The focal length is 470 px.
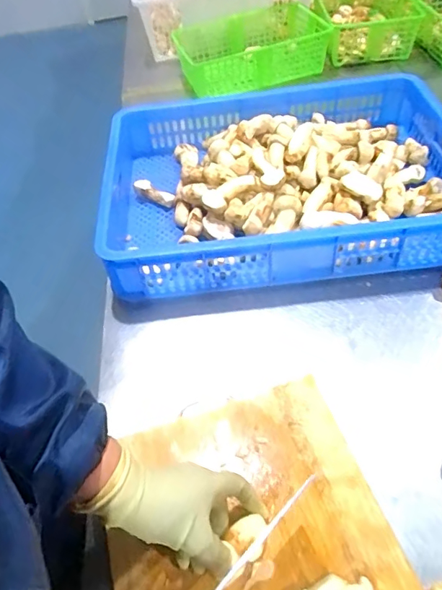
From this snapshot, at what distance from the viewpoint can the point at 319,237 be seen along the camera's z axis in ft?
2.12

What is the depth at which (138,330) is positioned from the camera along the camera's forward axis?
68.8cm

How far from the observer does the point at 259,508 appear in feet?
1.64

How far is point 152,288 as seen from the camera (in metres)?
0.72

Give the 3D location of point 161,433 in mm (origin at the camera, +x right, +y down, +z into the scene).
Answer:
(-71, 161, 563)

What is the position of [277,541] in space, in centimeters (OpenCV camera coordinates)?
(5.7, 25.0, 49.9)

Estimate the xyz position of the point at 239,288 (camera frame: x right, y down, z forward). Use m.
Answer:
(0.027, -0.012, 0.718)

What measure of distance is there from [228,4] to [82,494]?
126.3 cm

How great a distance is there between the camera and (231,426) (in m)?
0.57

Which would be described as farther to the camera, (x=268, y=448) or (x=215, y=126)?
(x=215, y=126)

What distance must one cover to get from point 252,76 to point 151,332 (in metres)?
0.79

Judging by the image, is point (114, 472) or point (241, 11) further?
point (241, 11)

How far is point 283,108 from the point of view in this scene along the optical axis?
0.95 metres

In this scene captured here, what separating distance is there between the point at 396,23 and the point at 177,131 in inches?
25.55

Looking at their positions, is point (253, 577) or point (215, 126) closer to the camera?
point (253, 577)

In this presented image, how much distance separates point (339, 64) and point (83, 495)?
117.1 cm

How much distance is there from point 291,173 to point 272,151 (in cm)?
5.4

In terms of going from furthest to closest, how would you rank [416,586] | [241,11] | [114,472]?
[241,11] > [416,586] > [114,472]

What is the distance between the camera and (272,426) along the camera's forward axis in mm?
569

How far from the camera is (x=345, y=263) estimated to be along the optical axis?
2.352 ft

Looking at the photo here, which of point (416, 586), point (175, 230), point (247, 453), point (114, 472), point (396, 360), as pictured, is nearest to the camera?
point (114, 472)

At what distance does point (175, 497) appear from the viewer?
0.43m

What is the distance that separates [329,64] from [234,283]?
2.611 ft
